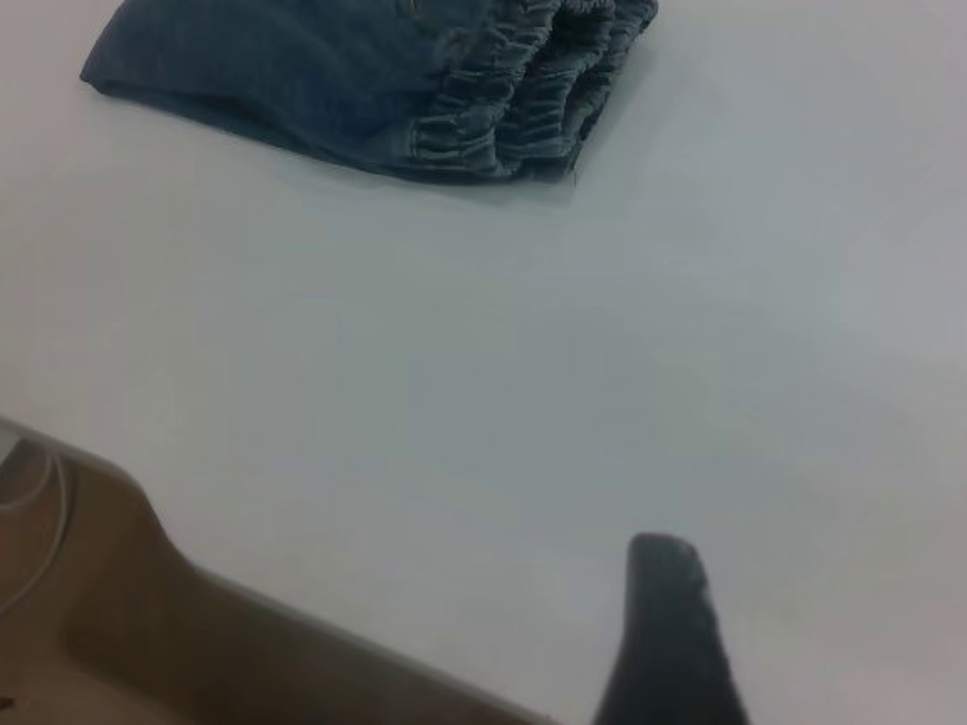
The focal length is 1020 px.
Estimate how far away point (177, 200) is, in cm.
50.9
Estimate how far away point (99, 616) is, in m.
0.407
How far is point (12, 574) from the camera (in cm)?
41.7
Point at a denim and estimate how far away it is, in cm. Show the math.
Pixel: (413, 49)
Endpoints: (93, 51), (628, 51)
Apparent size = 628 - 93 = 535 px
True size ≈ 27.6 cm
Distance from the camera = focal length * true size / apparent size = 1020 * 27.6 / 535 = 52.6 cm
